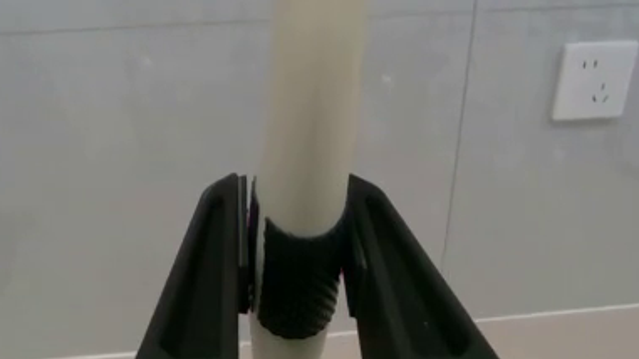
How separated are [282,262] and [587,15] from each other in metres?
0.632

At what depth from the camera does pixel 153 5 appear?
21.54 inches

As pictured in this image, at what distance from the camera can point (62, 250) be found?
0.609 metres

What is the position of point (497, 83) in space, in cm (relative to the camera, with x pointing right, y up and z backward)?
(19.2, 10.3, -64.0)

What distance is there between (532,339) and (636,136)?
27.7 centimetres

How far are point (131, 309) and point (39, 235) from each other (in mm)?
143

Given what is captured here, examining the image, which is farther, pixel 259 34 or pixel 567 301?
pixel 567 301

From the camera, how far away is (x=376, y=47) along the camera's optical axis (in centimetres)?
59.6

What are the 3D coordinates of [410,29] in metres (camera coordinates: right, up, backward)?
(0.091, 0.152, -0.599)

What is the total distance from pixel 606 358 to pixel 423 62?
1.431 ft

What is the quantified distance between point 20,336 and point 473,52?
0.622m

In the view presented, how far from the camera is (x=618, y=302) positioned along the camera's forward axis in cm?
81.3

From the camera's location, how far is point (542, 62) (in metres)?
0.642

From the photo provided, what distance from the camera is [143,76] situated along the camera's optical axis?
0.568 m

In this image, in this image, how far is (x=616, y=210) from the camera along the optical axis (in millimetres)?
744

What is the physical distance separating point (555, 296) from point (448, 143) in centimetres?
29.8

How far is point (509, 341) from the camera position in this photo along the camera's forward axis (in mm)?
727

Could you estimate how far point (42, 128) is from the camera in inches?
22.03

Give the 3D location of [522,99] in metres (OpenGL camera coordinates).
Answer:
(0.224, 0.086, -0.654)

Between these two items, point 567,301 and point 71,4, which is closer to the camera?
point 71,4
